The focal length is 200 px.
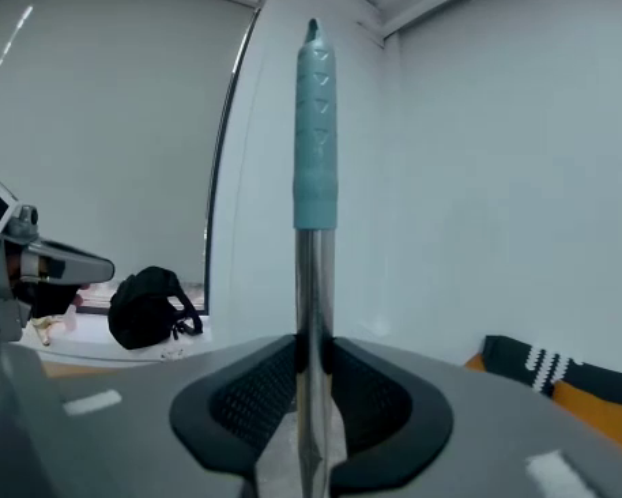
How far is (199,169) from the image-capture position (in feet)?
3.350

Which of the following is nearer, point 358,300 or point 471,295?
point 471,295

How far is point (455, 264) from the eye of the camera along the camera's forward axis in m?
0.923

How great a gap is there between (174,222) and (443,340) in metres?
1.590

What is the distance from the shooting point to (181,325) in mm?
981

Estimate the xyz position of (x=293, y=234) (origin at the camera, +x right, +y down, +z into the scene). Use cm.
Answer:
(-9.4, -7.6, 108.7)

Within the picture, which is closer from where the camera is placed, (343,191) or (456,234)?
(456,234)

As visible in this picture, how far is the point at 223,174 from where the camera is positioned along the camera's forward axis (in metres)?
0.874

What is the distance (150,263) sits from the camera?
97.7 centimetres

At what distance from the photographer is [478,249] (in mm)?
822

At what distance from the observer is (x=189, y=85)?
874mm

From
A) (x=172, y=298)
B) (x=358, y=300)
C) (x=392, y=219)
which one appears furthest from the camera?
(x=358, y=300)

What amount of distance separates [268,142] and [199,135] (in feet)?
1.406

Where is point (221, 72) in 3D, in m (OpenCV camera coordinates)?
(-0.549, -1.049, 0.936)

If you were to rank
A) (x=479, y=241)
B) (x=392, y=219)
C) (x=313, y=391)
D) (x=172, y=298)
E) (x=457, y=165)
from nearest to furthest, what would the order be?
(x=313, y=391)
(x=479, y=241)
(x=457, y=165)
(x=172, y=298)
(x=392, y=219)

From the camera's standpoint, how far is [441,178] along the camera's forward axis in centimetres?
98.1

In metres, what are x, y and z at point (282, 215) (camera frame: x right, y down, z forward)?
(-0.148, -0.171, 1.043)

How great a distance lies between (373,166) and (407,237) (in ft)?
1.731

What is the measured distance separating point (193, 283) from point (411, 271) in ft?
4.217

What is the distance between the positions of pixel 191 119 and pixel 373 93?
1223 millimetres

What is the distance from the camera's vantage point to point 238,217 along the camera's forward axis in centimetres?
94.0

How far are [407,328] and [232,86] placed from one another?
1815mm

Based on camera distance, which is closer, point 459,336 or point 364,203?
point 459,336
